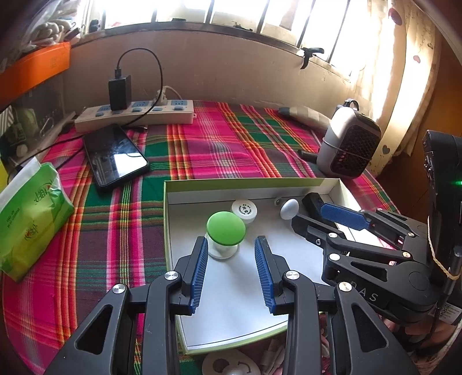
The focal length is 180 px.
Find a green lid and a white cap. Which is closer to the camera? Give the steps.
Green lid: pixel (225, 228), depth ≈ 14.5 cm
White cap: pixel (244, 208), depth ≈ 17.8 cm
Comparison: 14.5 < 17.8
Closer to the camera: green lid
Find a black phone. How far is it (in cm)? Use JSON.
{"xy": [116, 160], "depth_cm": 20.0}
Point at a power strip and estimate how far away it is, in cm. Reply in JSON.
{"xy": [177, 111], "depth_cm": 29.3}
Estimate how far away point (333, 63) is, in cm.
41.7
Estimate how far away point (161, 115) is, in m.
0.285
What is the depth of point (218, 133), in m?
0.309
